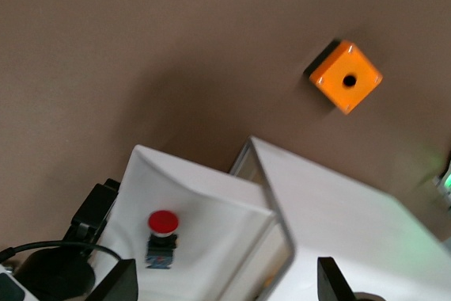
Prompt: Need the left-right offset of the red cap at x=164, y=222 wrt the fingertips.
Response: Looks like 9.7 cm left.

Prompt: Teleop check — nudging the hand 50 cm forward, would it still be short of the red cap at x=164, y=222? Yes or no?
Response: no

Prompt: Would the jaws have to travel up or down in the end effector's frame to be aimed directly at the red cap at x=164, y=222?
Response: You'd move down.

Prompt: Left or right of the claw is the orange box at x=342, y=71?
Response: I'd say right.

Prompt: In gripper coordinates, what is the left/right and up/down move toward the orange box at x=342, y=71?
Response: You'd move 15.1 cm right and 14.3 cm up.

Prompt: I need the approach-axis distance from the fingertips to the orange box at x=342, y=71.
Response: 29.8 cm along the approach axis.

